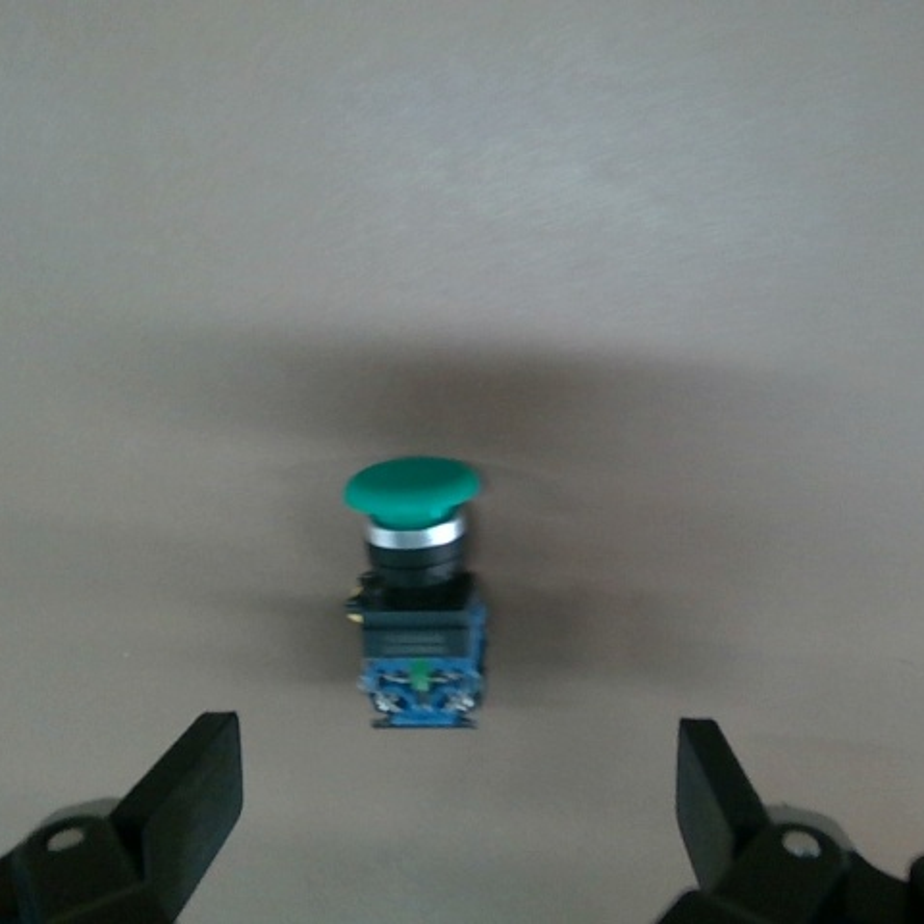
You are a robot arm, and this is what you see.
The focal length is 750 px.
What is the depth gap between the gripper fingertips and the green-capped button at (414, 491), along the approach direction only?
5.8 centimetres
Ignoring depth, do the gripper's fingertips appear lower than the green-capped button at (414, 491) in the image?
yes
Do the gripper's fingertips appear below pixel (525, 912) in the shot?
no
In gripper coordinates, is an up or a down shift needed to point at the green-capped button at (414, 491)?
up
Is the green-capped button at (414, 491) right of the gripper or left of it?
left
